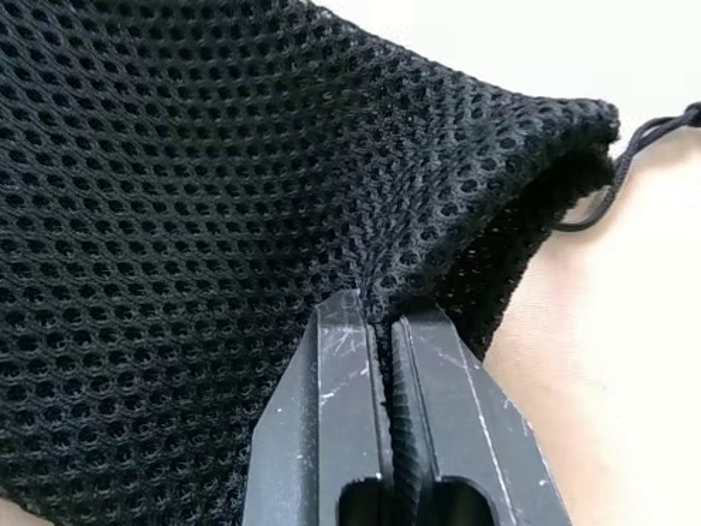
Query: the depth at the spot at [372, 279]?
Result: 8.3 centimeters.
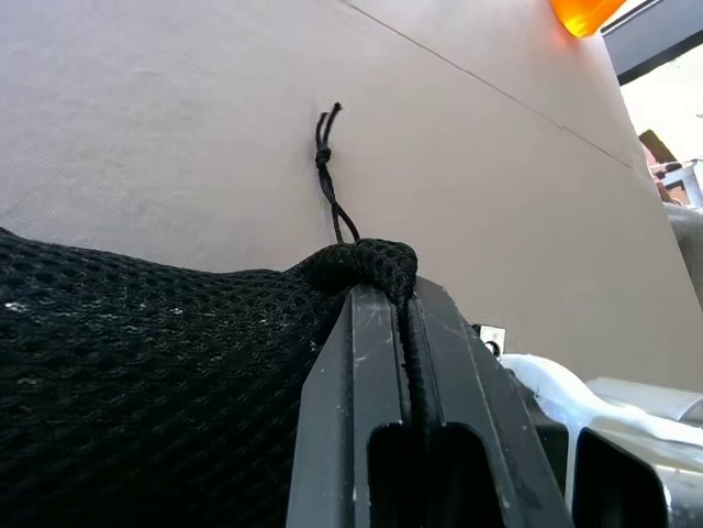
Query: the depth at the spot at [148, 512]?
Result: 7.1 centimeters.
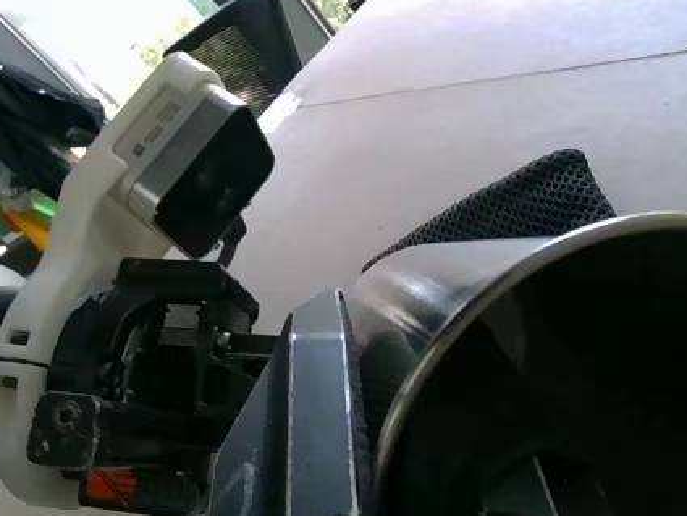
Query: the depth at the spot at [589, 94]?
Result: 28.0 centimeters.
